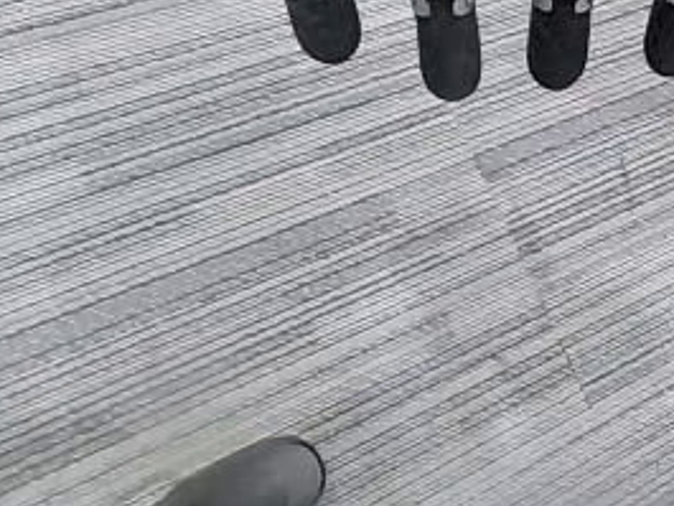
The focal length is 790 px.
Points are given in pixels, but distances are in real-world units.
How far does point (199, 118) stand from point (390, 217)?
16.0cm

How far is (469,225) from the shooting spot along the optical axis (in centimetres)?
61.7

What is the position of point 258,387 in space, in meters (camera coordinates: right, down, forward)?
(-0.051, 0.093, 0.591)

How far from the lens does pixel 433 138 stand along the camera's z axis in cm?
62.9

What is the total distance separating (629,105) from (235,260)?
347 millimetres

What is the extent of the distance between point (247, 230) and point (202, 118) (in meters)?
0.09

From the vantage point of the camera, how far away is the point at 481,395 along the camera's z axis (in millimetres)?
594

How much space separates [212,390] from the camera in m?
0.59

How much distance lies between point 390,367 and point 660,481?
0.22 metres

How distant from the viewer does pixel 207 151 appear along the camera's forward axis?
618mm

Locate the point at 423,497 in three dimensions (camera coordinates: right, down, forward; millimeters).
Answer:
(63, 172, 582)

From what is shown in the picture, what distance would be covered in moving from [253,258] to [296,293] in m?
0.04

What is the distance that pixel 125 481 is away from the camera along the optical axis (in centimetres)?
57.9

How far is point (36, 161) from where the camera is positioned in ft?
2.01

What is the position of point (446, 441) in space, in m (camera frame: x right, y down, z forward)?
(0.080, 0.136, 0.588)

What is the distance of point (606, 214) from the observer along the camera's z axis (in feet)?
2.04

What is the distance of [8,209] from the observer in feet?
1.99

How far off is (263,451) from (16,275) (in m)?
0.21
